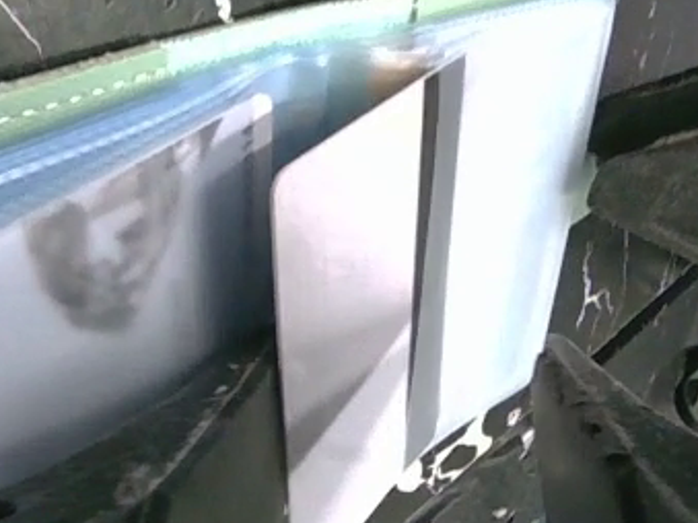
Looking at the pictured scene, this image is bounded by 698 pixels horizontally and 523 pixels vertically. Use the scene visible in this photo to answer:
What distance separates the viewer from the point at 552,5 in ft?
0.515

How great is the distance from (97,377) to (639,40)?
0.508 ft

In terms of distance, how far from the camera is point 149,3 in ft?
0.365

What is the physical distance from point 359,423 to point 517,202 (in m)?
0.052

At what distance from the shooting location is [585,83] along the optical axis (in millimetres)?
172

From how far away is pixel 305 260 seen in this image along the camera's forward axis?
0.416 feet

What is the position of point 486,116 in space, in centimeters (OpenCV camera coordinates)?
(2.4, -2.5, 15.0)

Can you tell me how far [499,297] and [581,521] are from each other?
83 mm

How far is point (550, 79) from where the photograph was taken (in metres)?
0.162

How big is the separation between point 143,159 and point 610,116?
0.383 feet

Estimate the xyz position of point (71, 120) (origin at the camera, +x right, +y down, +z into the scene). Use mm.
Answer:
(-33, -17, 108)

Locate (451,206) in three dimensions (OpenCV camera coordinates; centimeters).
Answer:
(1.8, -0.9, 15.3)

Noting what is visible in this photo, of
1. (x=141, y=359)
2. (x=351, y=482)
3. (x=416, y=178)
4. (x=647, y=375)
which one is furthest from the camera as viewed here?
(x=647, y=375)

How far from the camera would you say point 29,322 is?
0.342 ft

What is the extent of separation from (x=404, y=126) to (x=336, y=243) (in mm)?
20

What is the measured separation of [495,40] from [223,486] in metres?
0.084

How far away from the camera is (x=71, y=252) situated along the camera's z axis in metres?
0.105

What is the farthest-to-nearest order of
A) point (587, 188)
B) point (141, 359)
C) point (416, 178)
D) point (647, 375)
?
point (647, 375)
point (587, 188)
point (416, 178)
point (141, 359)

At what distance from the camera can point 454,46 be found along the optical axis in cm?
13.7

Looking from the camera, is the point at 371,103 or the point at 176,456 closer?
the point at 176,456

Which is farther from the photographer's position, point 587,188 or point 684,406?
point 684,406

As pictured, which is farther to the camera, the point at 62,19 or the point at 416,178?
the point at 416,178

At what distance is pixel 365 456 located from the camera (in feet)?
0.545
